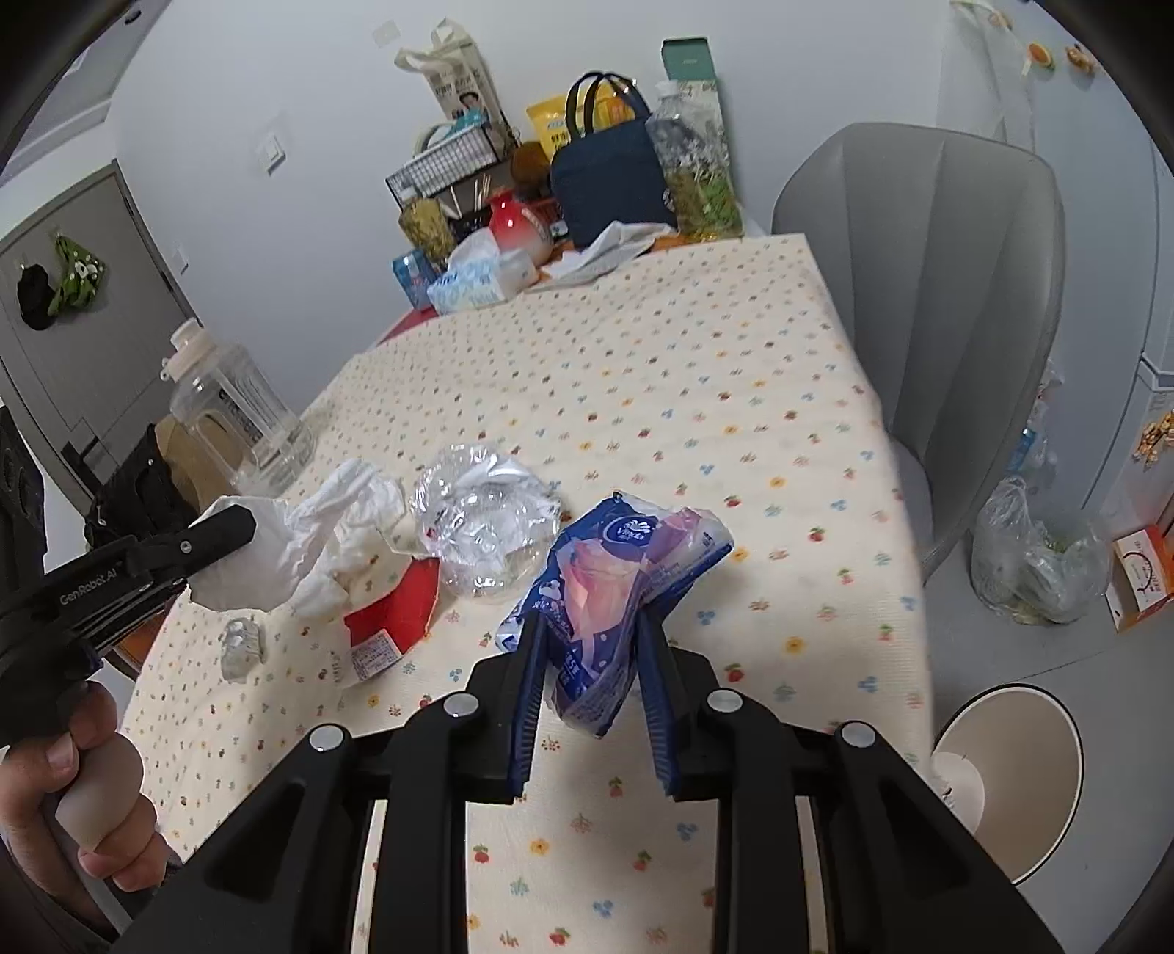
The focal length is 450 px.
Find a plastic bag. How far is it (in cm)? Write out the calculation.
Location: (483, 511)
Endpoints: (441, 566), (522, 466)
Size in pixels = √((522 − 441)² + (566 − 466)²) = 129 px
Actual size ≈ 6.8 cm
Distance = focal length × actual size / size in pixels = 450 × 6.8 / 129 = 23.7 cm
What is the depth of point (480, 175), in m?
0.71
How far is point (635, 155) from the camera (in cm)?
48.6
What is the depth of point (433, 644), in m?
0.22
